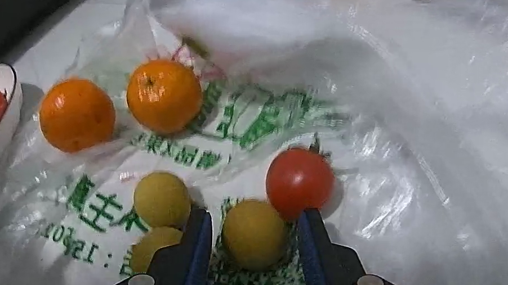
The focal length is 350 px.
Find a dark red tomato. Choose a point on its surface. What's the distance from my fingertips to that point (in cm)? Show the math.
Where the fingertips would meet: at (256, 222), depth: about 12.9 cm
Dark red tomato: at (301, 176), depth: about 12.8 cm
Forward = object depth - fingertip depth = 12.8 - 12.9 = -0.1 cm
Right of the fingertips: about 1.7 cm
Down from the fingertips: about -1.8 cm
Distance = sqrt(forward^2 + right^2 + down^2) = sqrt((-0.1)^2 + 1.7^2 + (-1.8)^2) = 2.5 cm
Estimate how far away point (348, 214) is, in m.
0.134
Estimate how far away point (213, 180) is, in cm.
16.3
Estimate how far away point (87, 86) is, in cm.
17.1
